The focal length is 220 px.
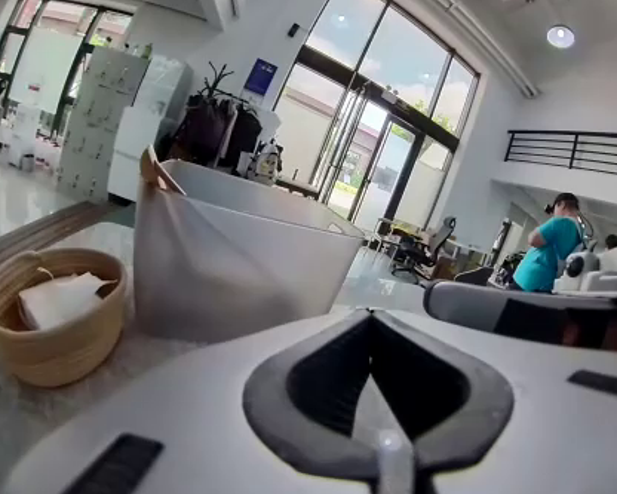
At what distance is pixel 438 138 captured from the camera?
349.2cm

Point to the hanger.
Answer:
(159, 174)

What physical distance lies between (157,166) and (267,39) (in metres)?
3.42

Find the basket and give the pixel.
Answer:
[49, 325]

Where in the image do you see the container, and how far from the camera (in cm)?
(242, 260), 32.9 cm

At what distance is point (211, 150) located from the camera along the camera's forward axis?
2.27 m

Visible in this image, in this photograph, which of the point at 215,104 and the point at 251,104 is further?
the point at 251,104

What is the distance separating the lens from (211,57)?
2.31 meters

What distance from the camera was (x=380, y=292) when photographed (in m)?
0.78

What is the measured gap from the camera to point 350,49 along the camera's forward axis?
2.68 m

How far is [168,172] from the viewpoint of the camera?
0.41 meters

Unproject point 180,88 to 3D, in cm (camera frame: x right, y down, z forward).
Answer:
(-164.0, -175.3, 219.4)

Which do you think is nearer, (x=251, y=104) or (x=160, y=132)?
(x=160, y=132)

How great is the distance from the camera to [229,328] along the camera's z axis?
0.39m

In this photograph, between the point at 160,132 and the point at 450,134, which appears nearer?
the point at 160,132

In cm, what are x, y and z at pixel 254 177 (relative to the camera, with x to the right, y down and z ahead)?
(-68.7, -83.1, 271.8)

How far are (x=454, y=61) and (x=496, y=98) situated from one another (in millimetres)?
1317

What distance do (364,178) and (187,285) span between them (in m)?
3.74

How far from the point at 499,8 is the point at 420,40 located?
2.09 meters

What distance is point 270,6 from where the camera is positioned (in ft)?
6.90
